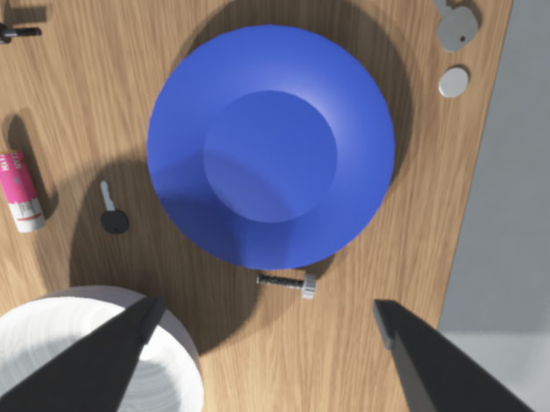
Depth order question: does the battery at (19, 189) come after the spot at (362, 385) going away from the camera?

No.

How far does the camera sit from the spot at (316, 27)? Use centimetres.

23.9 cm.

The plate at (271, 148) or the bowl at (154, 383): which one is nearer the camera?

The plate.

How far are the bowl at (154, 383) and the battery at (19, 189) from each other? Use centimetres.

24.4 cm.

Which is the closer of the two, the coin at (453, 82) or the bolt at (292, 282)?

The coin.

Less than 270 cm from the camera: is that where the spot at (504, 162) is?

Yes.

